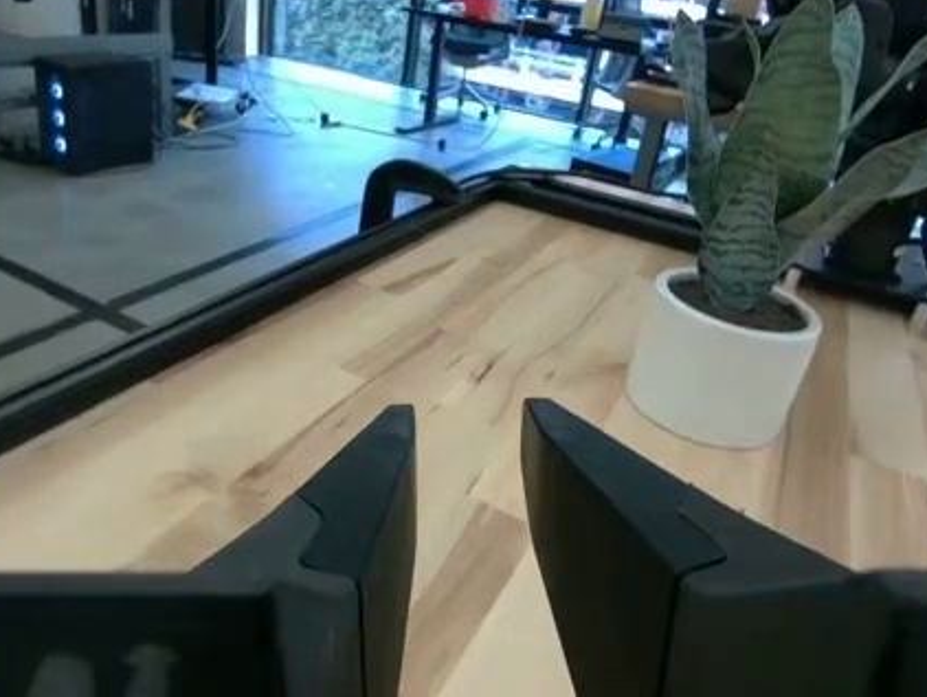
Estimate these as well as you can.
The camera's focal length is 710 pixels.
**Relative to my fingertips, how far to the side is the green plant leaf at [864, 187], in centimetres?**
21.5 right

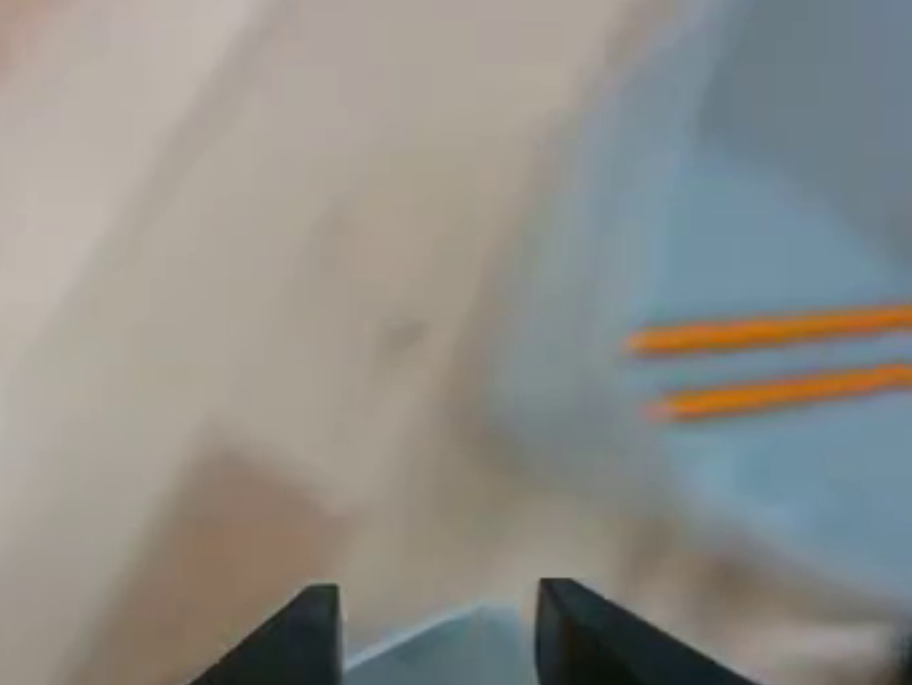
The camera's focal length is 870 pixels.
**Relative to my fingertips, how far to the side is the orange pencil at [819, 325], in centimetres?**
14.4 right

